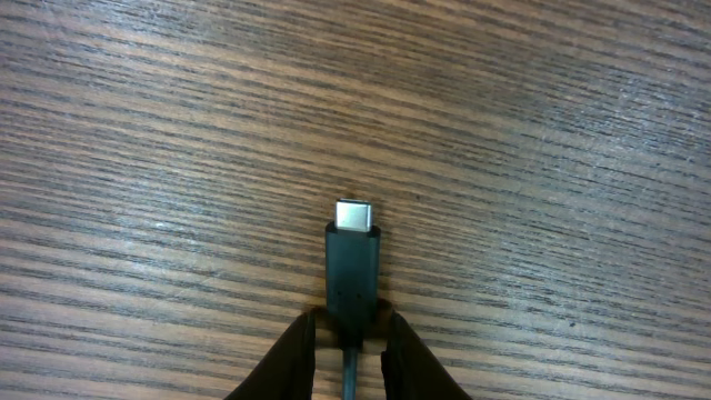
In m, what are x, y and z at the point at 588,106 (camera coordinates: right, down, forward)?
(0.050, -0.020, 0.075)

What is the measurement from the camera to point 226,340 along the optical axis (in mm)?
98

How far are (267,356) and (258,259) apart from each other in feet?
0.08

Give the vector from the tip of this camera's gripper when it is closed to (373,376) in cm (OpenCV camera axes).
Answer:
(0.7, 1.6, 0.8)

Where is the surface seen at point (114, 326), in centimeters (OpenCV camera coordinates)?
(-6.4, 3.4, 9.6)

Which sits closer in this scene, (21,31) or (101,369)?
(21,31)

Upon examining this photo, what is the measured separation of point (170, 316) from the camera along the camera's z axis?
3.72 inches

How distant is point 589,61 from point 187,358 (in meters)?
0.12

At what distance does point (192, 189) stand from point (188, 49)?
0.03 metres

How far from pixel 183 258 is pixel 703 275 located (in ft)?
0.43

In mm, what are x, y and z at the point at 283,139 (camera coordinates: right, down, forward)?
(-14, -13, 77)

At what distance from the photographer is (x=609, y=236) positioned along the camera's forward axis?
8.6 cm

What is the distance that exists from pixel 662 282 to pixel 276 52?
0.11 metres

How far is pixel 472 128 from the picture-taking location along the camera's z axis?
0.250ft

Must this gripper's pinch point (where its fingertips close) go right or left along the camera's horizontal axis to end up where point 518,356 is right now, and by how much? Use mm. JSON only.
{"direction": "right", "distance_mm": 47}

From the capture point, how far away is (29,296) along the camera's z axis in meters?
0.09

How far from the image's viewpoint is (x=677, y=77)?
73 millimetres

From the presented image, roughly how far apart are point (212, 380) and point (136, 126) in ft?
0.24

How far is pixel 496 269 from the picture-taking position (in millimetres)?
90

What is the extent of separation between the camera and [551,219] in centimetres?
8.4

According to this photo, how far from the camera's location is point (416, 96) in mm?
74

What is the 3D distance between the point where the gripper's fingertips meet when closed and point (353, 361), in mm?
9

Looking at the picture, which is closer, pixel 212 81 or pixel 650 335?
pixel 212 81

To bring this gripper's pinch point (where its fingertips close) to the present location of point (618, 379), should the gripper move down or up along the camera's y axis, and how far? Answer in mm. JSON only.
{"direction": "down", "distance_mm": 18}
